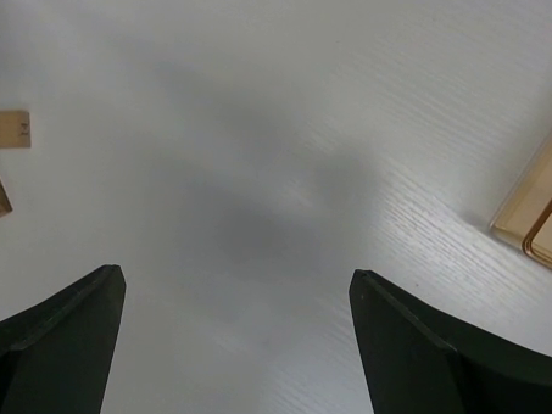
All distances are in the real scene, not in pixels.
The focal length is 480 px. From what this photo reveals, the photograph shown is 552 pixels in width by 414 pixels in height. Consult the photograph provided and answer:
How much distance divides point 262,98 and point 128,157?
0.10 m

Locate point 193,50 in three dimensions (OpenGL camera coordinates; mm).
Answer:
(-54, 101, -306)

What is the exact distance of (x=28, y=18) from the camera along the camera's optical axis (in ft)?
1.05

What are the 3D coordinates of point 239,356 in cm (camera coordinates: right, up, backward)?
(-2.5, -9.9, -31.5)

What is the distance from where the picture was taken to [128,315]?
323 mm

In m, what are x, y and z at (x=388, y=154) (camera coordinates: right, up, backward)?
(0.067, 0.032, -0.296)

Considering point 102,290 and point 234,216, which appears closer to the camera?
point 102,290

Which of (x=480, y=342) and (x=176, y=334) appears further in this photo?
(x=176, y=334)

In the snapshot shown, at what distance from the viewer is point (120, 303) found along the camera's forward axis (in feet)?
0.49

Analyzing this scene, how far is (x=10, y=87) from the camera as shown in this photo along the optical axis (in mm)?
324

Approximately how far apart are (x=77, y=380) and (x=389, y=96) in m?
0.24

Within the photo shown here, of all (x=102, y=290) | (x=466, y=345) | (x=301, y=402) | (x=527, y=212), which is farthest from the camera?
(x=301, y=402)

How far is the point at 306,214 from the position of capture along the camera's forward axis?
0.997 ft

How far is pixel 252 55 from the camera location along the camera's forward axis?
0.30 meters

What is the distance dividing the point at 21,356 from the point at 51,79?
0.945 feet

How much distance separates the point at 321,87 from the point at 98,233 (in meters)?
0.18

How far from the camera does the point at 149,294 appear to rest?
0.32m

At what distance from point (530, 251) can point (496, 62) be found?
0.387 feet

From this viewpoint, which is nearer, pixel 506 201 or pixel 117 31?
pixel 506 201

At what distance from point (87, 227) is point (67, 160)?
0.158ft

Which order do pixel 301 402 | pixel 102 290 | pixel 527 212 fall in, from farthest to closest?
1. pixel 301 402
2. pixel 527 212
3. pixel 102 290

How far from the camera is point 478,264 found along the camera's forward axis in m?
0.29

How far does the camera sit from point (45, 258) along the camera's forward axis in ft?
1.08
